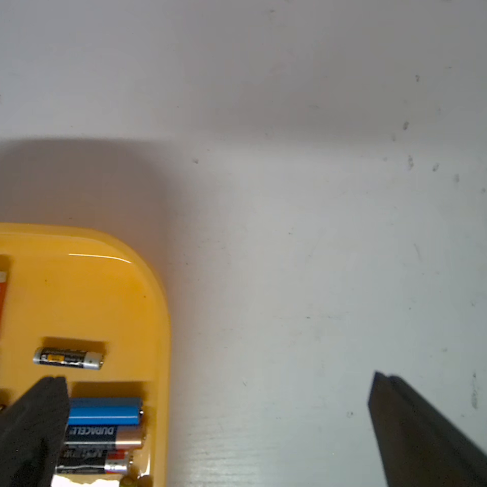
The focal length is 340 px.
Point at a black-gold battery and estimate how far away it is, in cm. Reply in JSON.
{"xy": [58, 357], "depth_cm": 21.9}
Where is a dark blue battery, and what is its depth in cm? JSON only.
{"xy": [91, 412], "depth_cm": 21.1}
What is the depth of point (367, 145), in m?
0.242
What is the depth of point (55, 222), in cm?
23.7
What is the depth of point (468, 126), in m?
0.244
